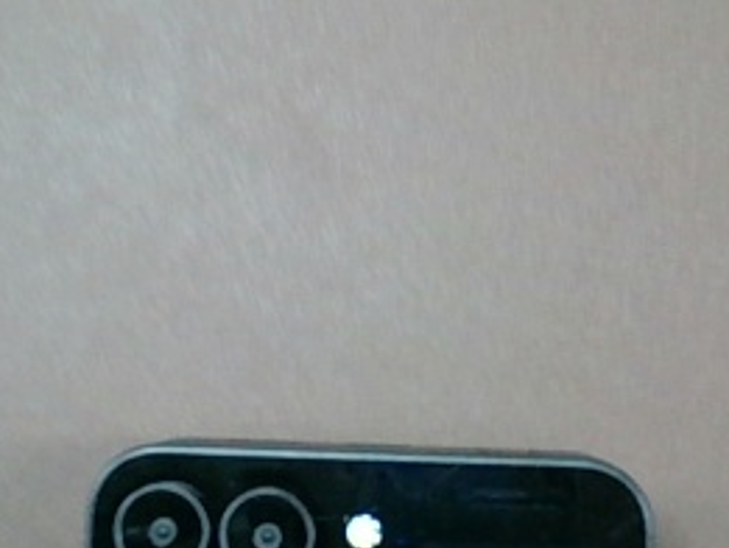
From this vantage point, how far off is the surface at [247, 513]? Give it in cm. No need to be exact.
14 centimetres.

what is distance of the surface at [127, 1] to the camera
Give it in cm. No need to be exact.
17 centimetres.

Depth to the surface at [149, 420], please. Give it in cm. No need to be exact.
16 centimetres.

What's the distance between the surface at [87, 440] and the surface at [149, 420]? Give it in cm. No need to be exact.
1 centimetre.

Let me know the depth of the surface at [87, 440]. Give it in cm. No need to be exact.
17 centimetres.

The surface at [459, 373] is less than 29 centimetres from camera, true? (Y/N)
Y.

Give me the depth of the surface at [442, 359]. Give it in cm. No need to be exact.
16 centimetres.

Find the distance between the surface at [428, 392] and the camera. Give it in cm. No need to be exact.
16 centimetres.

